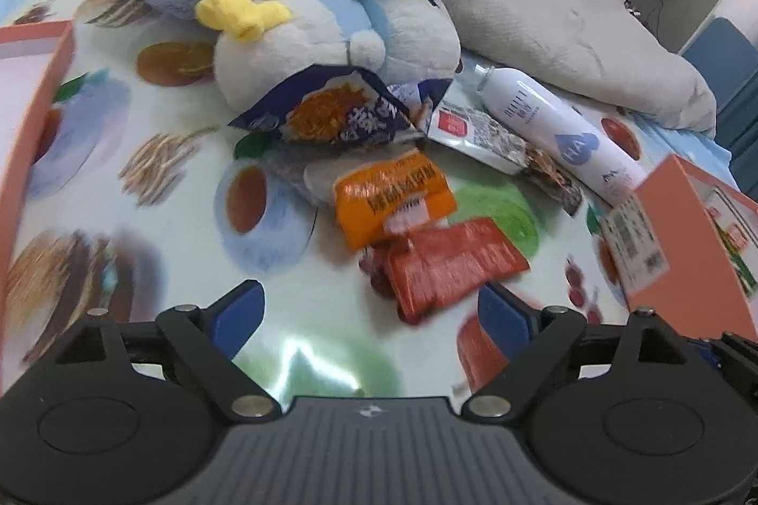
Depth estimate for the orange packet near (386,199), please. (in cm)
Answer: 24.5 cm
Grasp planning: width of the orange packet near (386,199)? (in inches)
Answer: 1.9 in
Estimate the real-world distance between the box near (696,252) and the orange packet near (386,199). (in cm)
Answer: 27.2 cm
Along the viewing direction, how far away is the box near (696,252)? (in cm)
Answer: 25.7 cm
